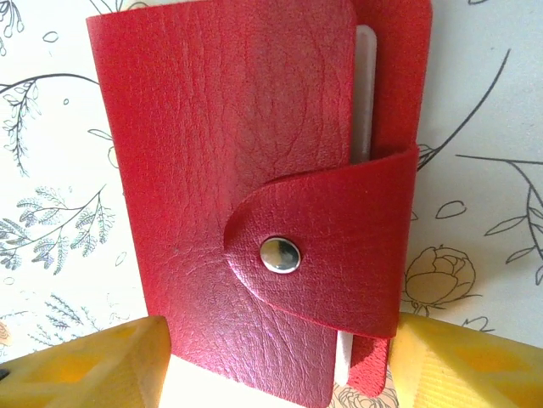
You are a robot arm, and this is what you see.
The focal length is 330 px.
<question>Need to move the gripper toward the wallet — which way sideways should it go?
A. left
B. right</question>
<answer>A.</answer>
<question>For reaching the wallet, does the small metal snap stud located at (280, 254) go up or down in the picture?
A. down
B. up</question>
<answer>B.</answer>
